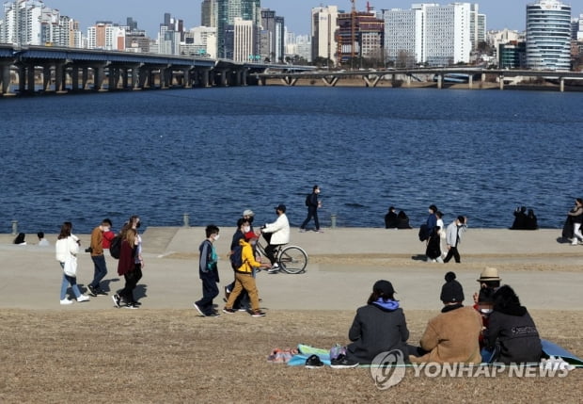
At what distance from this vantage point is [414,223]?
142 feet

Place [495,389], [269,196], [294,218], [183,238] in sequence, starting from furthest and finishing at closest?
[269,196], [294,218], [183,238], [495,389]

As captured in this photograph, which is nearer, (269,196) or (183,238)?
(183,238)

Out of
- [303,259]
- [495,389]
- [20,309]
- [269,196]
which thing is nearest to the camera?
[495,389]

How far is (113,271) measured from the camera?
72.6 ft

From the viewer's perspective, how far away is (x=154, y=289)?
20.3 meters

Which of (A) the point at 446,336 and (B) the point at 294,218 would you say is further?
(B) the point at 294,218

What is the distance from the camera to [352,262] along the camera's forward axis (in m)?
24.6

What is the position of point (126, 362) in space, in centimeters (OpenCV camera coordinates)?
(-203, 197, 1330)

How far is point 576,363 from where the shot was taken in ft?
41.9

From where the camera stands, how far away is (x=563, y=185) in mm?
60844

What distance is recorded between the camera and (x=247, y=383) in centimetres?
1212

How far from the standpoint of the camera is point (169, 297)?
64.5ft

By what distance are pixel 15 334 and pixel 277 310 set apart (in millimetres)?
4749

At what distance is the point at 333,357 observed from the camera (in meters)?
12.9

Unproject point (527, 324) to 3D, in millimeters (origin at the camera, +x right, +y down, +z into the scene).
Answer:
(2658, 1374, 12133)

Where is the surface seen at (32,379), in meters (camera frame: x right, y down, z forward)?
(-2.95, 2.01, 12.30)

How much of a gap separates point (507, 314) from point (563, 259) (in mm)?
14269

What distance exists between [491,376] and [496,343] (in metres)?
0.38

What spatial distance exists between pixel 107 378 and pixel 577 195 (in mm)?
45729

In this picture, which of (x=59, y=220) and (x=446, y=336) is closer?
(x=446, y=336)

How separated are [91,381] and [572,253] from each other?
56.2ft

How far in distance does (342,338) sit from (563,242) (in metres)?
14.4
